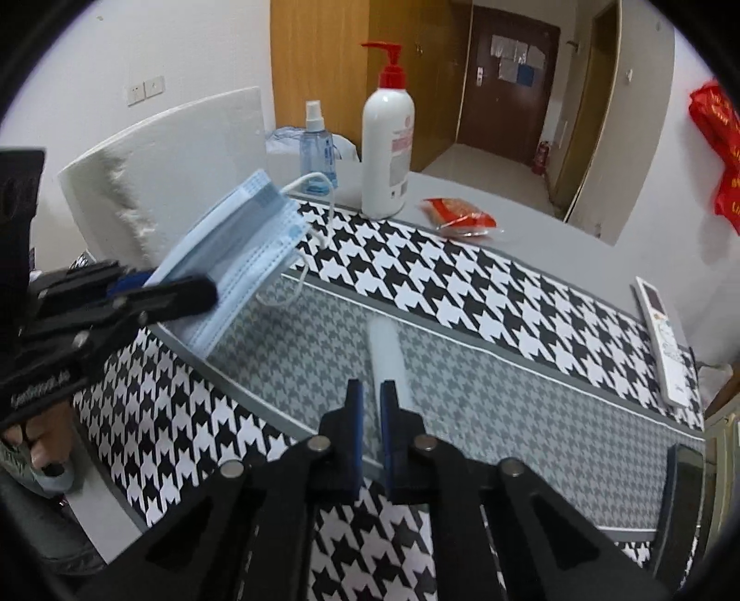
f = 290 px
(1) does the camera sit more than 3.7 in from the pump bottle at pixel (386, 139)
Solution: yes
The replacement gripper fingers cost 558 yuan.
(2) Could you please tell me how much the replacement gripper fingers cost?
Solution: The replacement gripper fingers cost 558 yuan.
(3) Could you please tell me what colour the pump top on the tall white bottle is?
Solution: The pump top is red.
(4) how far is the spot at pixel (532, 250) from the point at (201, 253) in real life
Roughly is fine. Answer in a sentence.
Solution: It comes to 13 in.
(5) Tell me how far it is between the point at (477, 158) and the point at (142, 444). Roughly is fine. Tell me briefly.
Solution: Around 137 in, point to point.
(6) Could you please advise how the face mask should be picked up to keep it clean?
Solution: By its ear loops, please.
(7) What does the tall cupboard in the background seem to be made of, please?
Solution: It seems to be made of wood.
(8) how far is the houndstooth cloth at pixel (509, 296) from the pump bottle at pixel (386, 139) in real life
Roughly is fine. Answer in a sentence.
Solution: I'd say 7 in.
